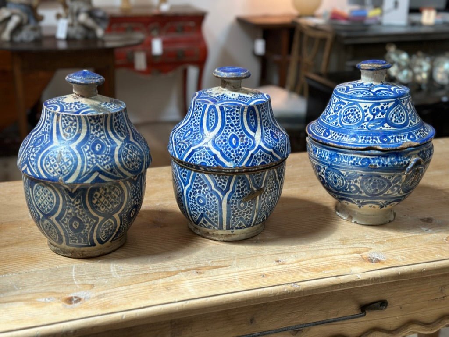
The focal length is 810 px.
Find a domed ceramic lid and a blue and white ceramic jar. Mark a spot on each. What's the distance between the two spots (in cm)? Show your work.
Domed ceramic lid: at (83, 138), depth ≈ 122.2 cm
Blue and white ceramic jar: at (83, 170), depth ≈ 120.8 cm
Difference in the image plane ≈ 4.8 cm
Depth difference = 122.2 − 120.8 = 1.4 cm
Straight-line distance = √(difference in the image plane² + depth difference²) = √(4.8² + 1.4²) = 5.0 cm
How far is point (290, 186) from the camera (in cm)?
161.8
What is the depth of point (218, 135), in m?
1.289
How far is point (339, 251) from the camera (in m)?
1.351
